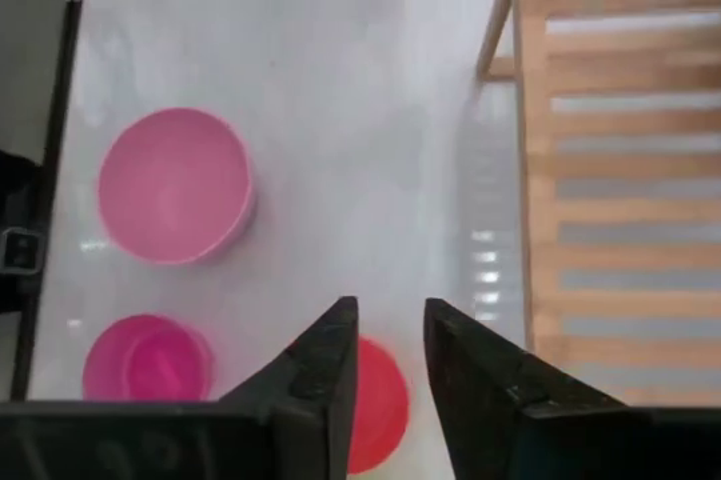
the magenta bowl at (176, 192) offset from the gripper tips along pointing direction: 35.1 cm
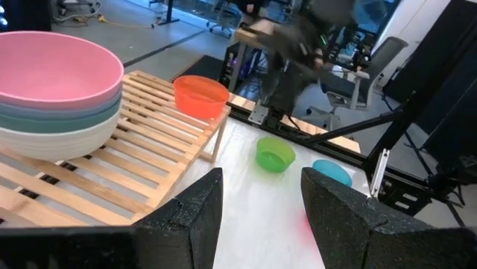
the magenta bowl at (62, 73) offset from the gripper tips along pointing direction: 23.7 cm
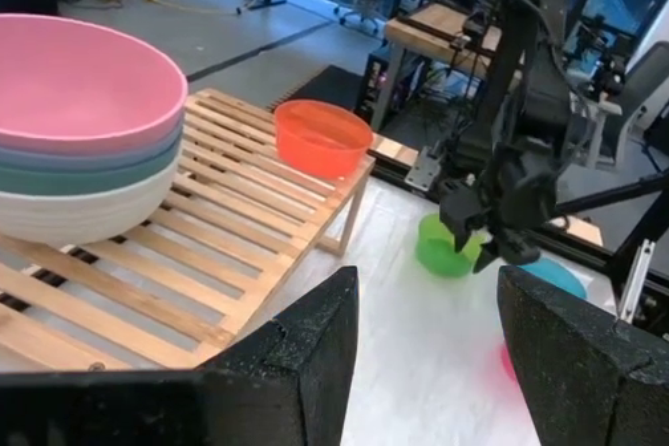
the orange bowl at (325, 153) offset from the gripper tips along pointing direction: 38.6 cm
